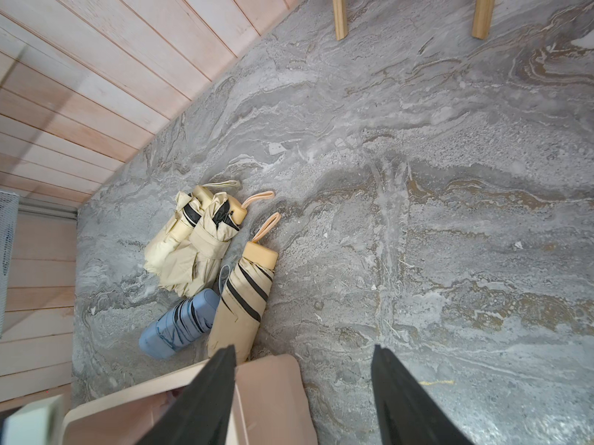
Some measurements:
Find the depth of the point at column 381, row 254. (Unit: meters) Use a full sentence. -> The estimated depth of the point at column 381, row 254 from the camera is 0.296 m.
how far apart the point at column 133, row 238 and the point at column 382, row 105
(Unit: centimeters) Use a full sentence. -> The distance of the point at column 133, row 238 from the point at column 382, row 105 is about 58.5 cm.
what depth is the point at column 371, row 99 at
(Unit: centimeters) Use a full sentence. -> In this image, the depth of the point at column 371, row 99 is roughly 33.4 cm.
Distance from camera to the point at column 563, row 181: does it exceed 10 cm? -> Yes
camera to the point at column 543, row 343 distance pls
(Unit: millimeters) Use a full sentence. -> The range from the camera to the point at column 543, row 343 is 212 mm.
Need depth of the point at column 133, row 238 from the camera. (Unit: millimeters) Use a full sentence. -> In this image, the depth of the point at column 133, row 238 is roughly 590 mm.
